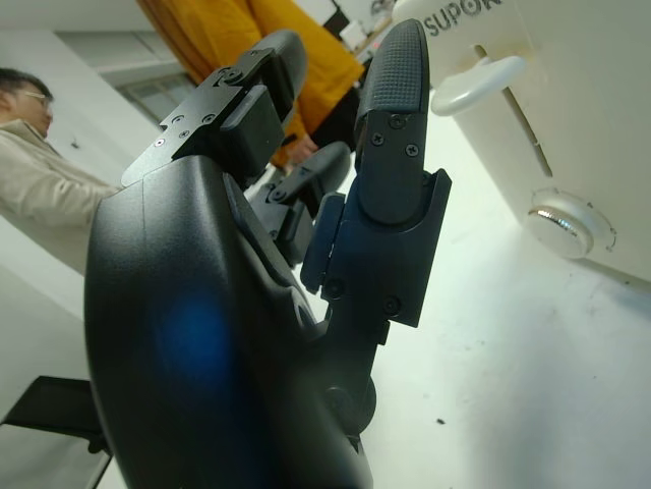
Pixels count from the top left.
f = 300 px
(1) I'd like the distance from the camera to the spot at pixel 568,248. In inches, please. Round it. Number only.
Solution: 6
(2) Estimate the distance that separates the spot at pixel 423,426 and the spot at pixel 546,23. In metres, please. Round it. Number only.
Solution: 0.21
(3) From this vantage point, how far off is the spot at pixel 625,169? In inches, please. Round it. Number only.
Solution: 4
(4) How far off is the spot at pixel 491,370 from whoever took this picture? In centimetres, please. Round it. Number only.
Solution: 19
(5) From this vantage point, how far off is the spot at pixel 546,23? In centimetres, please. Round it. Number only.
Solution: 10
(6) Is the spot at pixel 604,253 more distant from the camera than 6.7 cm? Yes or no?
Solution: yes
